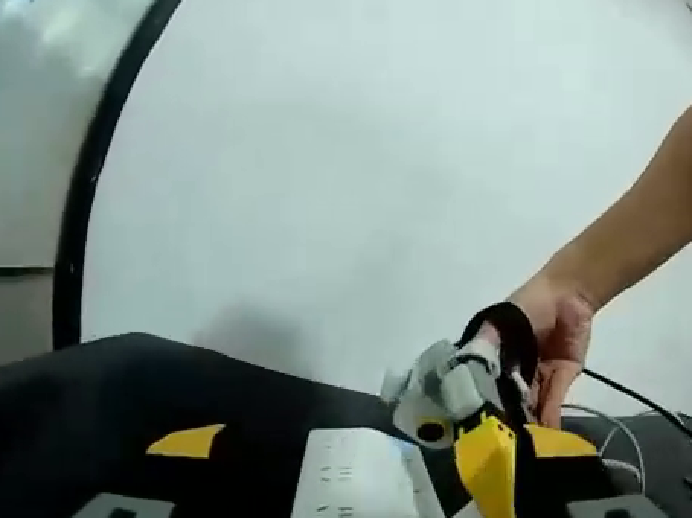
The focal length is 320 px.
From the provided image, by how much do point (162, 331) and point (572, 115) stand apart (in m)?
0.798

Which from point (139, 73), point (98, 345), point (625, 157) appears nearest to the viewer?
point (98, 345)

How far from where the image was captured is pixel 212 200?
474 millimetres

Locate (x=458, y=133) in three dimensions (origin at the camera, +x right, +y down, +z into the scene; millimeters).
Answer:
(163, -192, 441)

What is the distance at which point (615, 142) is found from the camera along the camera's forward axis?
41.3 centimetres

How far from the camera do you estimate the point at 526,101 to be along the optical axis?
430 mm

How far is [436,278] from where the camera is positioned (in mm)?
442

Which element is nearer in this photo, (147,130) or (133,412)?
(133,412)

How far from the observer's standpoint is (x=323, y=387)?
0.441 meters

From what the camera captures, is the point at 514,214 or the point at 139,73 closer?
the point at 514,214

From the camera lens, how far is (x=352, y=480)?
0.179 m

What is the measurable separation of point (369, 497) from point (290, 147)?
17.61 inches

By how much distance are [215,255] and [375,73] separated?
0.375 metres

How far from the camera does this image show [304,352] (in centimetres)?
45.9

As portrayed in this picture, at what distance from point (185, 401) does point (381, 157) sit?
1.326 ft

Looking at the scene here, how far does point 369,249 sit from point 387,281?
51 millimetres

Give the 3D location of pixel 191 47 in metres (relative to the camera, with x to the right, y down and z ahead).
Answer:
(-0.310, -0.422, 0.487)

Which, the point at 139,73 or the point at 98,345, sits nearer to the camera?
the point at 98,345

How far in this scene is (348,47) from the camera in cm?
45.8

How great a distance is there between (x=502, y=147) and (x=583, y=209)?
0.171 metres

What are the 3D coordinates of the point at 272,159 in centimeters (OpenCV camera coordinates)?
(-11.2, -15.1, 46.5)

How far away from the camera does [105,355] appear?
0.335 m

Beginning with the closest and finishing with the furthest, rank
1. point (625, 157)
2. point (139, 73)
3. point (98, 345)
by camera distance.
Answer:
point (98, 345)
point (625, 157)
point (139, 73)
